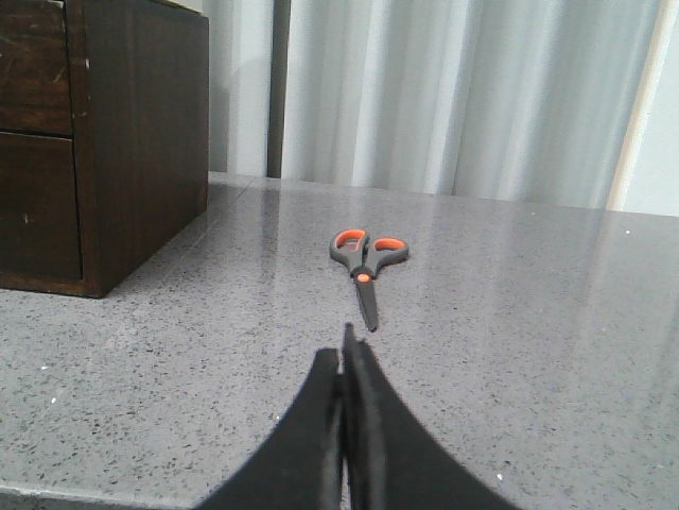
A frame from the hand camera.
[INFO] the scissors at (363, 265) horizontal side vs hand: Right
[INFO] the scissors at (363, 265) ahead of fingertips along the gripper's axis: 34.1 cm
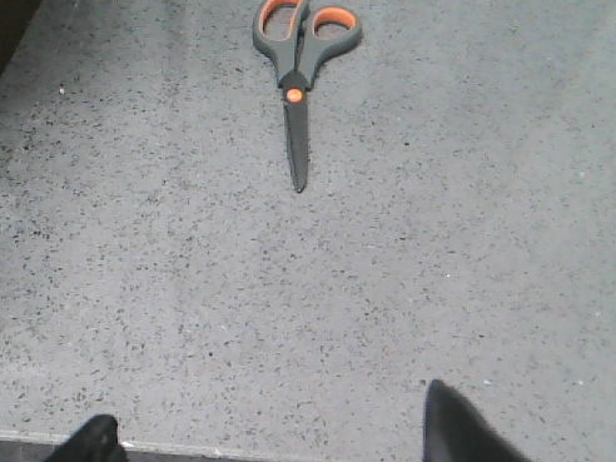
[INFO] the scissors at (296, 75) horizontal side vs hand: Right
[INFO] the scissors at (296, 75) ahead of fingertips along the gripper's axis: 33.9 cm
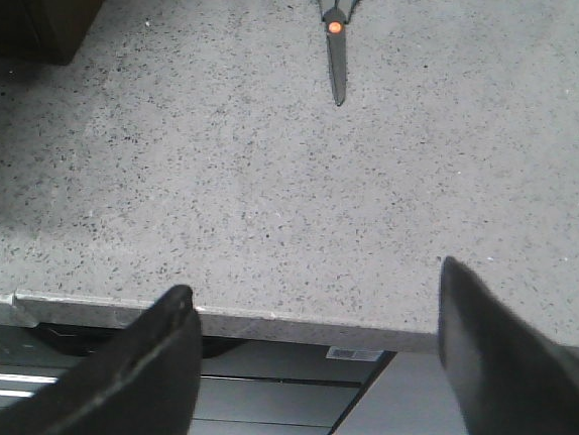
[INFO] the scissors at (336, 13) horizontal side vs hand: Right
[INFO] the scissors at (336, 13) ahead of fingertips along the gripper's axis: 33.6 cm
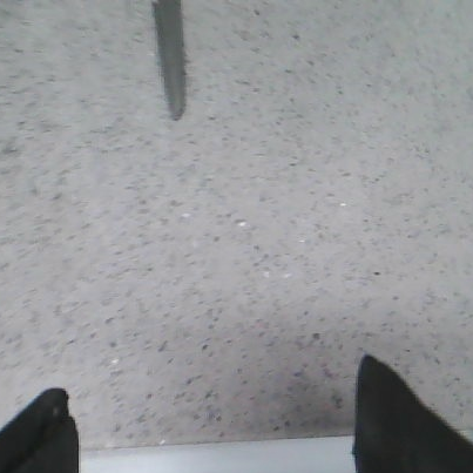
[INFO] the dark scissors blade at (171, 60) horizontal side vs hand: Left
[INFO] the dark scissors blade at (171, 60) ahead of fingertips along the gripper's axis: 23.6 cm
